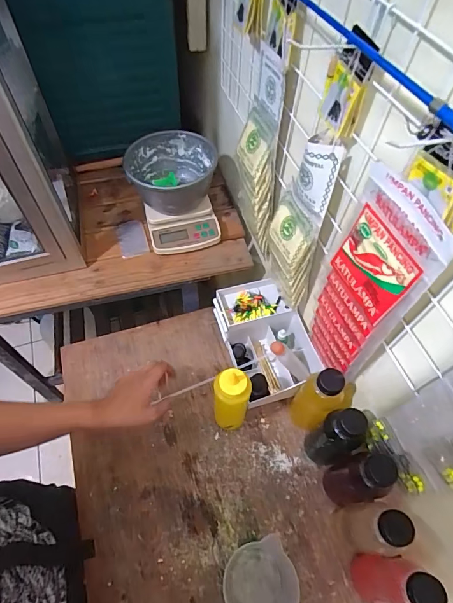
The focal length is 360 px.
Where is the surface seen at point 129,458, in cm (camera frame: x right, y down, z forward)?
(-18.3, 29.5, 66.0)

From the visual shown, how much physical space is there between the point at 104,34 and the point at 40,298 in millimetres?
576

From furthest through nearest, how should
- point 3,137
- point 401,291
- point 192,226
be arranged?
point 192,226 → point 3,137 → point 401,291

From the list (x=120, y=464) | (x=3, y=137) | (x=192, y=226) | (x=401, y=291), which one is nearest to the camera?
(x=401, y=291)

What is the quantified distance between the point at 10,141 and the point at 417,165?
22.92 inches

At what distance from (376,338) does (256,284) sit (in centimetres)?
35.0

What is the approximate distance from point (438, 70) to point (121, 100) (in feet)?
2.733

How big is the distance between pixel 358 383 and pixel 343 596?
33.1 centimetres

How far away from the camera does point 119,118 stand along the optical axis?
3.194 ft

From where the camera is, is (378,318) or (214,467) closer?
(378,318)

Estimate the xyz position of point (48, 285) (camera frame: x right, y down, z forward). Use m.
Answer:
(-0.390, -0.035, 0.771)

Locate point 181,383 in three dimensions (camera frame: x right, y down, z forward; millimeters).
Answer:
(-93, 170, 738)

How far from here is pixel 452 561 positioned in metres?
0.480

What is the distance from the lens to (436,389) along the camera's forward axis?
392 millimetres

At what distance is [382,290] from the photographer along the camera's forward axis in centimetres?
39.9

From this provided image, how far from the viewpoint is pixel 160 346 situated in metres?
0.790

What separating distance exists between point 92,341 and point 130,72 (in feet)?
2.113

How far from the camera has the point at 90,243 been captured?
84.0 centimetres

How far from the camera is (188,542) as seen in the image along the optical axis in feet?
1.941

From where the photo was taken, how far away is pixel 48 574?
1.274 ft

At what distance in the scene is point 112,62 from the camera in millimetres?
840

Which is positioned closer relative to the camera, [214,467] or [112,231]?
[214,467]

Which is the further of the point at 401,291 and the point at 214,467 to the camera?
the point at 214,467
